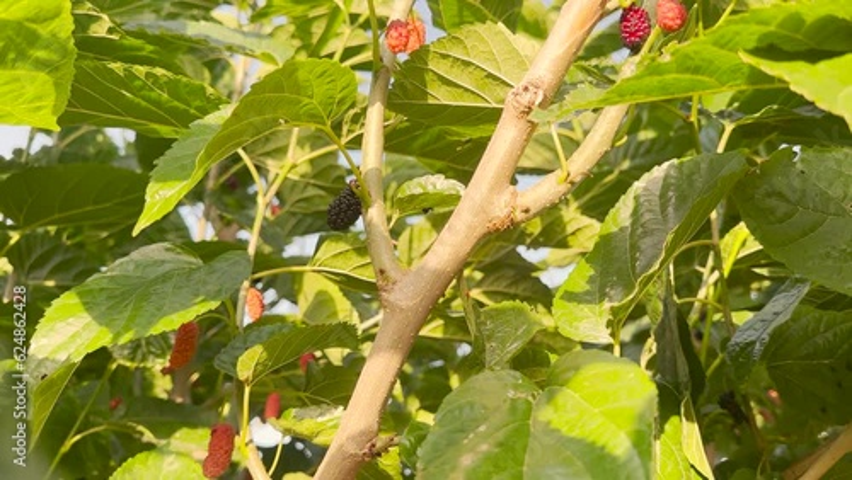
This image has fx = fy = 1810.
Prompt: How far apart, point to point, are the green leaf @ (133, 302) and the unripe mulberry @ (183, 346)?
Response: 5.5 inches

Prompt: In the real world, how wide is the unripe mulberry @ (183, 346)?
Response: 0.4 inches

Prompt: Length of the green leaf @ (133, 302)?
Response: 3.6 inches

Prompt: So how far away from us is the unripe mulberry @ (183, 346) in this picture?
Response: 33.7 inches

